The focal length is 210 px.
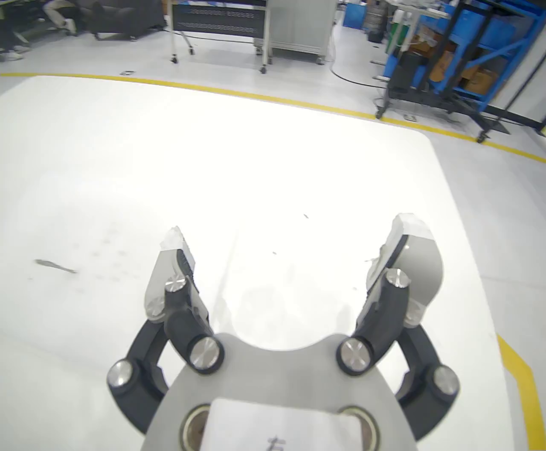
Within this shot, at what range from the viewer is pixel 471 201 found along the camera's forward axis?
126.1 centimetres

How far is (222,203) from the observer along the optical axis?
0.873ft

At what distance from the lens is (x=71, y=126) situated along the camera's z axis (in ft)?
1.173

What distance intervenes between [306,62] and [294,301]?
10.245 ft

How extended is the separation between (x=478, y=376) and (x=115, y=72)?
3.532m

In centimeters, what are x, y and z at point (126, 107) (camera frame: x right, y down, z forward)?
(-30.1, -22.1, 39.7)

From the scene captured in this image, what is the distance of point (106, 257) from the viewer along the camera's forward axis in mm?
214

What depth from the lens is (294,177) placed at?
0.991 ft

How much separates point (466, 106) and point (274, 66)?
2.033 metres

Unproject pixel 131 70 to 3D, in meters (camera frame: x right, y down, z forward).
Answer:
(-1.726, -1.769, 2.323)

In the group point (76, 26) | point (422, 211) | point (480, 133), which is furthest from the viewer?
point (76, 26)

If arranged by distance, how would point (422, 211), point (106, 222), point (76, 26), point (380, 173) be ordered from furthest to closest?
point (76, 26)
point (380, 173)
point (422, 211)
point (106, 222)

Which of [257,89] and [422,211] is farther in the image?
[257,89]

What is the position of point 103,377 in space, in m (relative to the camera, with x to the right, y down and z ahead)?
(-0.142, 0.135, 0.154)

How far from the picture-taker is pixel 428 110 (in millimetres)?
1957

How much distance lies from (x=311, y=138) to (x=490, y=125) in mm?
2321

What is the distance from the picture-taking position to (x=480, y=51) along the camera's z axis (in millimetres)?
1625

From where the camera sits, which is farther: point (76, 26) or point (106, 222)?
point (76, 26)

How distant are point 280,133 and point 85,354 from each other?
384 millimetres

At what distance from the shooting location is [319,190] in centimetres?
29.0

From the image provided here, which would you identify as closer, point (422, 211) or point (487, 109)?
point (422, 211)

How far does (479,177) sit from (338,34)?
3748 mm

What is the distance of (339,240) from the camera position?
9.65 inches
